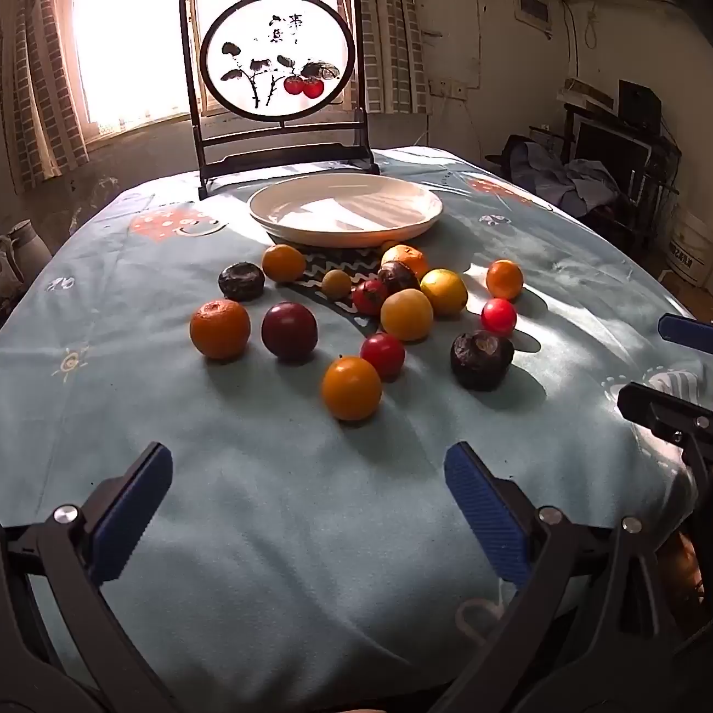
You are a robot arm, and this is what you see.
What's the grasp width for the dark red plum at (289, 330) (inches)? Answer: approximately 1.5 in
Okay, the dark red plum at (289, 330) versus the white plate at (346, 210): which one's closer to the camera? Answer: the dark red plum
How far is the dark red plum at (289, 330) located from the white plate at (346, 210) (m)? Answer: approximately 0.293 m
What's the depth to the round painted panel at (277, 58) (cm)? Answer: approximately 47.5 cm
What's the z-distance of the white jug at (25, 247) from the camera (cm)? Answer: approximately 73.6 cm
